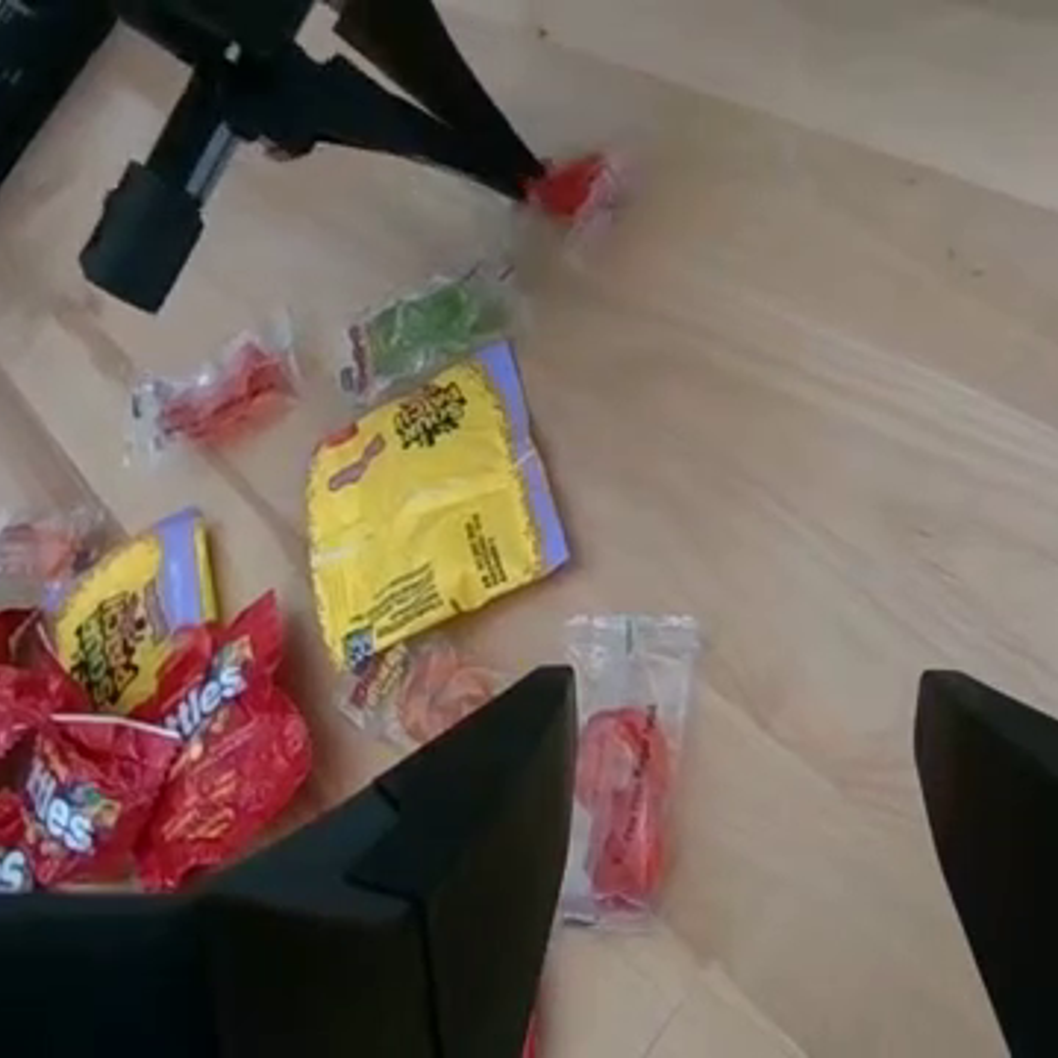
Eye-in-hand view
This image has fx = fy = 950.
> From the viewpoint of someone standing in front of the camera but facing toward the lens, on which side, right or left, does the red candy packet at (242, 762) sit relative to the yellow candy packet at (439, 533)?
Right
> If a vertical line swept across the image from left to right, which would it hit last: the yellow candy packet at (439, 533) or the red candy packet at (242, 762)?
The yellow candy packet
